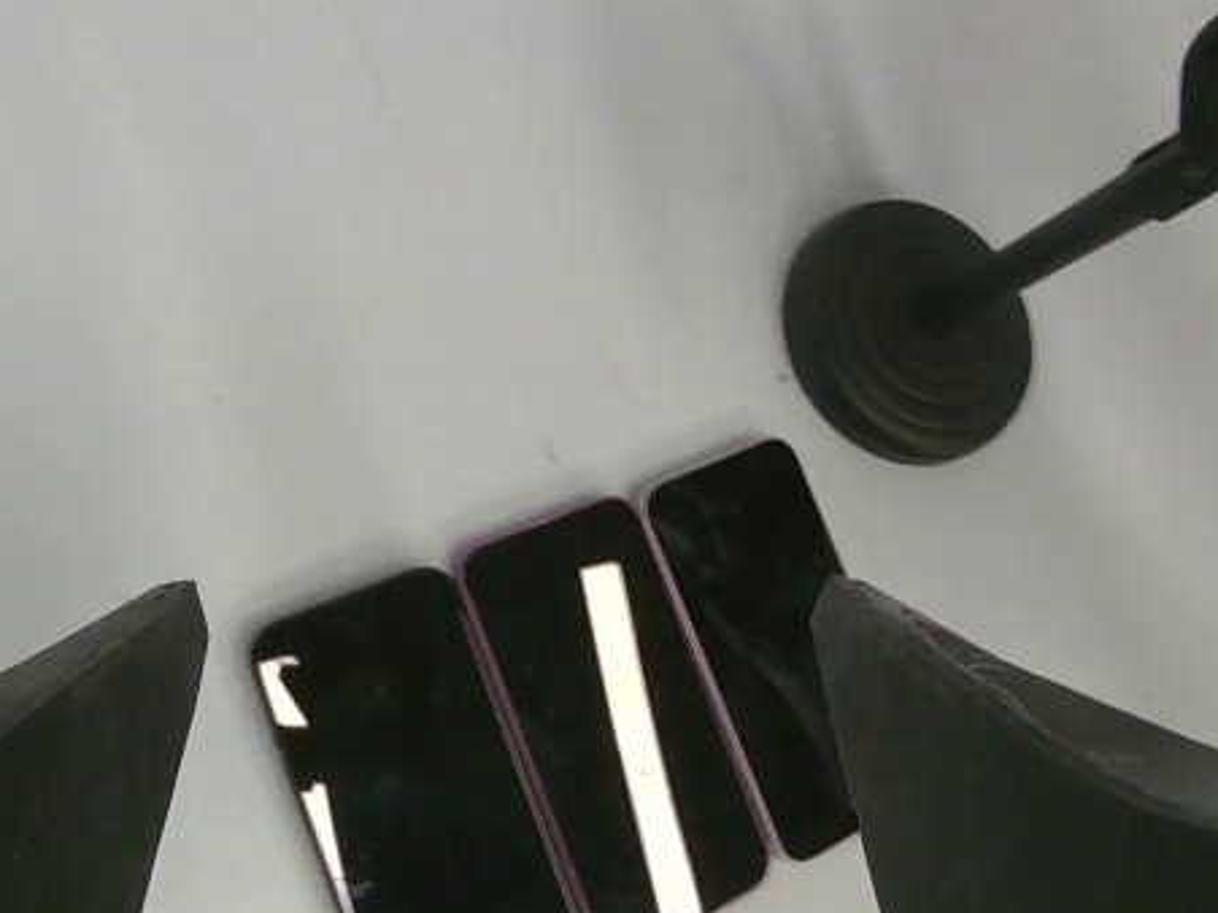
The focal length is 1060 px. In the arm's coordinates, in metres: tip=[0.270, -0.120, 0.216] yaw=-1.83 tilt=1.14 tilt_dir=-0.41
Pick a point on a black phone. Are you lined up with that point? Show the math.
Black phone: pixel (741, 530)
Going straight down, the gripper lands at: (326, 653)
Offset right in the image ≈ 0.150 m
Offset up in the image ≈ 0.046 m
Image right, in the arm's axes = (cos(yaw), sin(yaw)) = (cos(-1.83), sin(-1.83)) = (-0.256, -0.967)
Image up, in the arm's axes = (-sin(yaw), cos(yaw)) = (0.967, -0.256)
Move = offset right × image right + offset up × image up = 0.150 × (-0.256, -0.967) + 0.046 × (0.967, -0.256) = (0.006, -0.157) m
Target = tip + move = (0.270, -0.120) + (0.006, -0.157) = (0.276, -0.277) m
Length of the move = √(0.006² + (-0.157)²) = 0.157 m
Lined up (within 0.02 m)? 0.157 ≥ 0.02, so no
